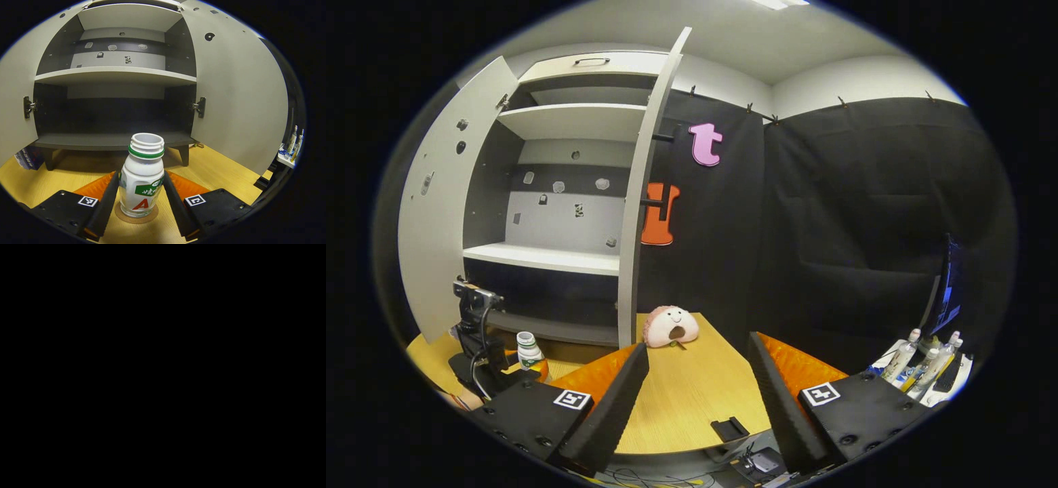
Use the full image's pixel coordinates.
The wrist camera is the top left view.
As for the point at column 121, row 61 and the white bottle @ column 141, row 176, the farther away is the point at column 121, row 61.
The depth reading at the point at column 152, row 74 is 9.0 inches.
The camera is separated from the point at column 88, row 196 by 2.1 inches.
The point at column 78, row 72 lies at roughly 6.0 inches from the camera.
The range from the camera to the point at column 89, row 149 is 7.8 inches.
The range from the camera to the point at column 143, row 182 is 3.7 inches.
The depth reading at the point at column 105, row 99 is 16.0 inches.
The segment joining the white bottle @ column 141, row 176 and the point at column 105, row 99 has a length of 16.5 inches.
